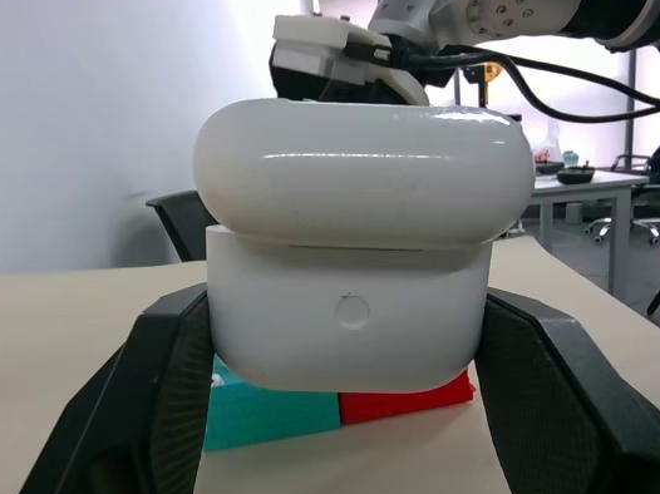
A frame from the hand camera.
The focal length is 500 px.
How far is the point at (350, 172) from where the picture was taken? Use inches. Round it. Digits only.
3
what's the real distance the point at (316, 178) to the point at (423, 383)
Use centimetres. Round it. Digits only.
4
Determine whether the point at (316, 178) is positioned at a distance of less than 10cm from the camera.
Yes.
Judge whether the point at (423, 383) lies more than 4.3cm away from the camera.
Yes.
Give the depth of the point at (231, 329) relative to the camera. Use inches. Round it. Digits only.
3
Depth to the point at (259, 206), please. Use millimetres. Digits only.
76
